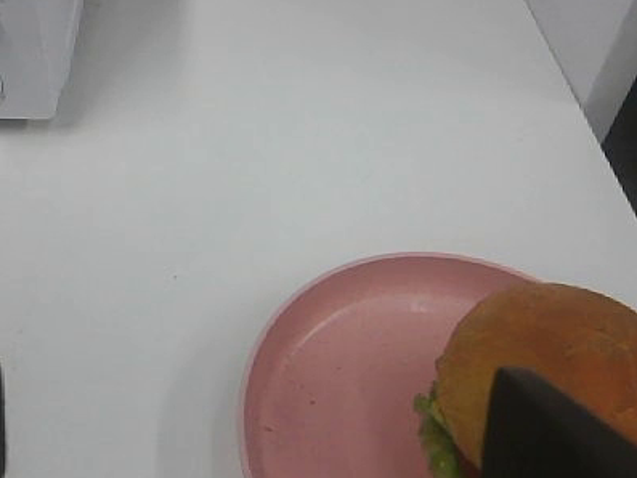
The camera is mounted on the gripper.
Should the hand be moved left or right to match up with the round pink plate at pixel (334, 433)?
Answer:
Right
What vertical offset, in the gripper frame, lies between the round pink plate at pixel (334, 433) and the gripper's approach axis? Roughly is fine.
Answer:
Down 153 mm
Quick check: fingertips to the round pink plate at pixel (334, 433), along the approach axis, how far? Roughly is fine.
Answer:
About 203 mm
